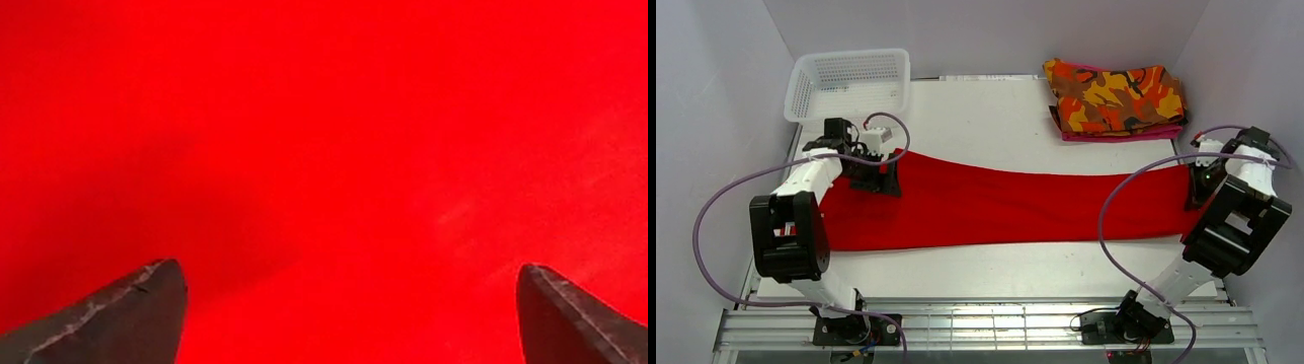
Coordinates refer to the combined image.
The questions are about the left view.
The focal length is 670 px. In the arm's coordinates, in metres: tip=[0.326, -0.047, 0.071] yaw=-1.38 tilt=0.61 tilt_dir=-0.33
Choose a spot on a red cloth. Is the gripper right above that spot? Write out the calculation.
Red cloth: at (349, 95)
Going straight down, the gripper lands at: (302, 210)
Offset right in the image ≈ 0.014 m
Offset up in the image ≈ 0.032 m
Image right, in the arm's axes = (cos(yaw), sin(yaw)) = (cos(-1.38), sin(-1.38)) = (0.190, -0.982)
Image up, in the arm's axes = (-sin(yaw), cos(yaw)) = (0.982, 0.190)
Move = offset right × image right + offset up × image up = 0.014 × (0.190, -0.982) + 0.032 × (0.982, 0.190) = (0.034, -0.008) m
Goal = tip + move = (0.326, -0.047) + (0.034, -0.008) = (0.360, -0.055) m
Distance to move = √(0.034² + (-0.008)²) = 0.035 m
Lined up (within 0.02 m)? 0.035 ≥ 0.02, so no
